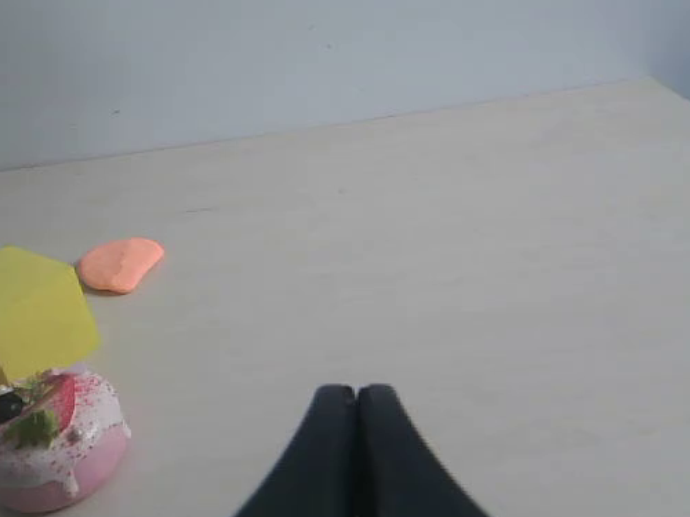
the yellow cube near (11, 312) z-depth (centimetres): 37.2
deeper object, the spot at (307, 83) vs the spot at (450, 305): spot at (307, 83)
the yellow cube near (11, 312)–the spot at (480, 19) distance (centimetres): 49.2
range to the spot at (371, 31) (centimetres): 64.2
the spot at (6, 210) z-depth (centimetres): 59.1
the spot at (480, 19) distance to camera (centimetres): 65.2
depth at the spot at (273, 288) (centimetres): 46.4
